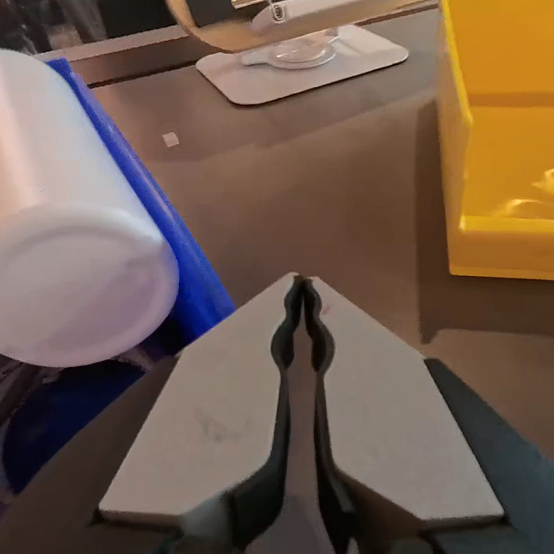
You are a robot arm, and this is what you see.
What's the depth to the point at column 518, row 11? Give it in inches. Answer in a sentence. Measured from the camera, the point at column 518, row 11 is 15.2 inches away.
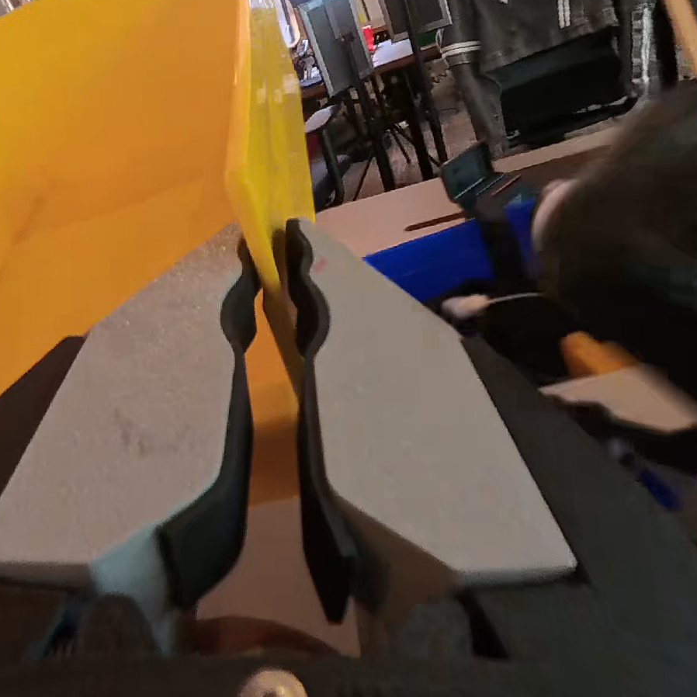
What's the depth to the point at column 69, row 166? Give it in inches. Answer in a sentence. Measured from the camera, the point at column 69, row 166 is 13.8 inches away.
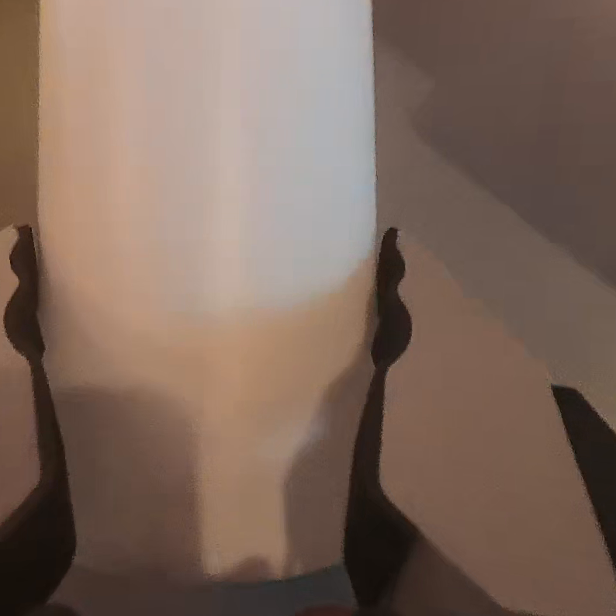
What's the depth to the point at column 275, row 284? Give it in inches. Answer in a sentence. Measured from the camera, the point at column 275, row 284 is 4.2 inches away.
